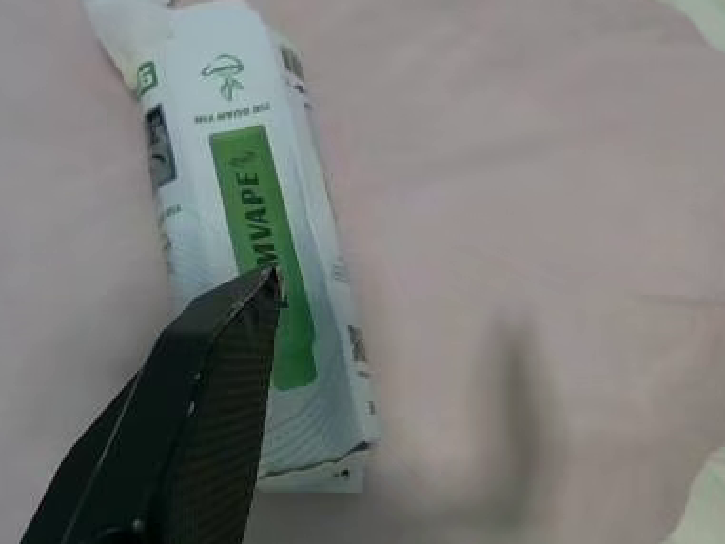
So is the spot at pixel (630, 328) further from the camera than 0.18 m, would you say? Yes
Verify: the spot at pixel (571, 377) has smaller depth from the camera than the spot at pixel (290, 394). No
depth from camera for the spot at pixel (373, 402) 0.196 m
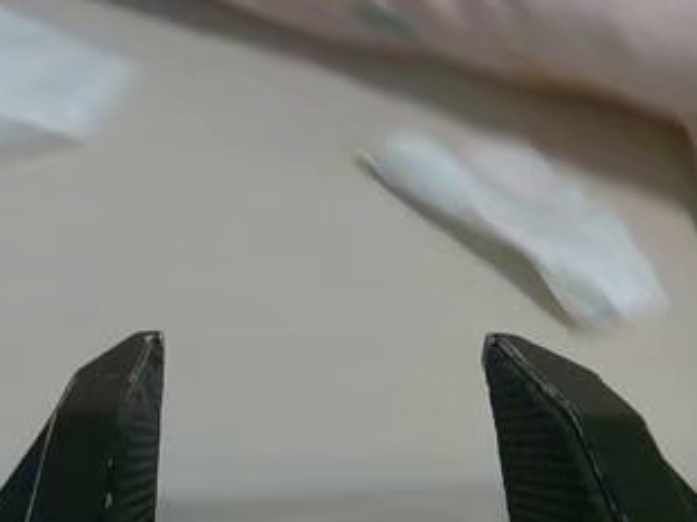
So is the spot at pixel (131, 79) further from the camera than 0.23 m, would you say? Yes
Verify: the spot at pixel (3, 511) has smaller depth from the camera than the spot at pixel (358, 127). Yes
depth from camera for the spot at pixel (446, 19) 0.357 m
